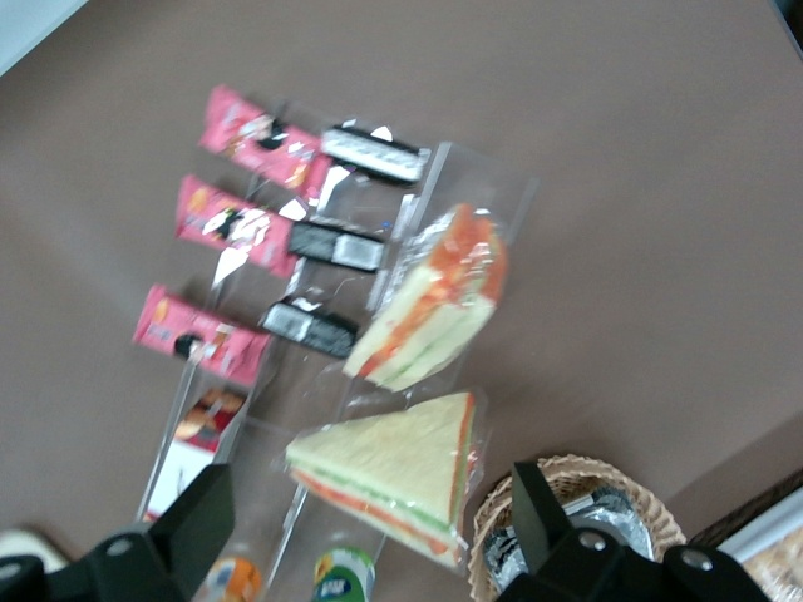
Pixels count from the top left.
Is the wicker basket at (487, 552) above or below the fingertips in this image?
below
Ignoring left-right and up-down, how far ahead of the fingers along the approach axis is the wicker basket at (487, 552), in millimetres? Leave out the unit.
315
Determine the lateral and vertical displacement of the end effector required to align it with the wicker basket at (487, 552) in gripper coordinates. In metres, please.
right 0.092 and down 0.250
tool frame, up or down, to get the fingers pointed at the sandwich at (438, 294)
up
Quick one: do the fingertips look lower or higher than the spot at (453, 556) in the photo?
higher
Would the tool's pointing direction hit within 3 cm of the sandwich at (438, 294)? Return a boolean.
false
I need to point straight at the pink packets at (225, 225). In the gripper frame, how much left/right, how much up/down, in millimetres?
left 157 and up 86
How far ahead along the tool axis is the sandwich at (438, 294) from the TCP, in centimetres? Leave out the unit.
11.8
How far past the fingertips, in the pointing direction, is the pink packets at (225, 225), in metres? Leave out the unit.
0.296
